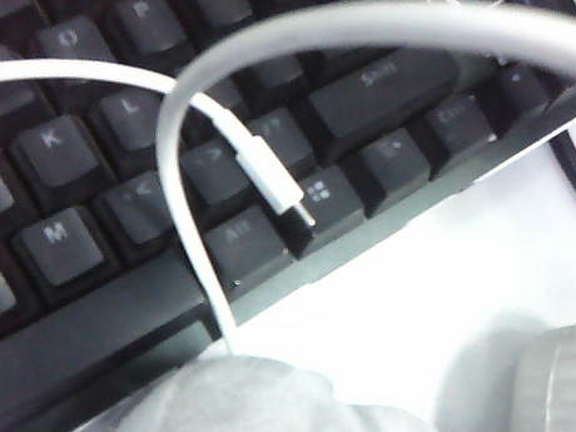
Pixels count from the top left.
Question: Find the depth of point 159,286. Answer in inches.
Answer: 5.0in.

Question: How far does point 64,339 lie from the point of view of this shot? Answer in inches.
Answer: 4.7in.

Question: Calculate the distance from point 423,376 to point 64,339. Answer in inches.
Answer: 4.3in.

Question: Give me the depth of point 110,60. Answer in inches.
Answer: 5.3in.

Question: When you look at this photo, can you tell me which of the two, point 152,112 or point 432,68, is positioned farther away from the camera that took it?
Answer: Point 432,68.

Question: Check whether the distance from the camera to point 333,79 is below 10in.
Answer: Yes.

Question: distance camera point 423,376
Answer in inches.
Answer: 7.0in.

